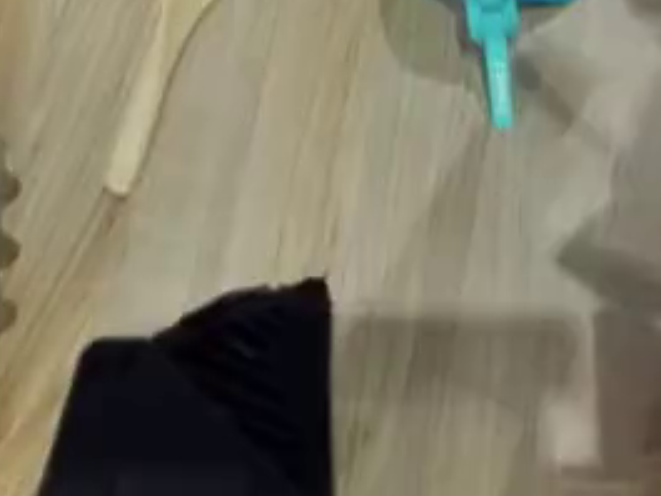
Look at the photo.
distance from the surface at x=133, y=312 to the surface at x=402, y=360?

approx 105 millimeters

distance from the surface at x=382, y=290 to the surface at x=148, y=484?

approx 233 millimeters

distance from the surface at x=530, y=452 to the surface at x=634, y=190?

approx 106 millimeters

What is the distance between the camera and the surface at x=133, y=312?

Maybe 351 millimeters.

